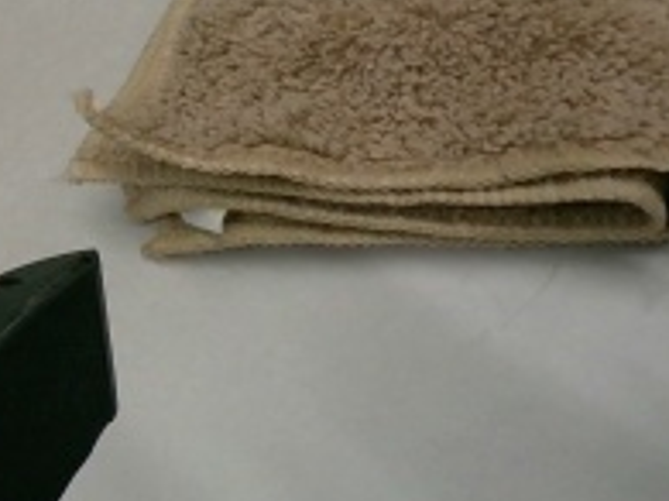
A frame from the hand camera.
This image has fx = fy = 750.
Distance between the towel at column 447, row 32 and the spot at pixel column 200, row 406 please
(Use "missing" if it's out of view.) 90 mm.
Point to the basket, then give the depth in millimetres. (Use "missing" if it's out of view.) missing
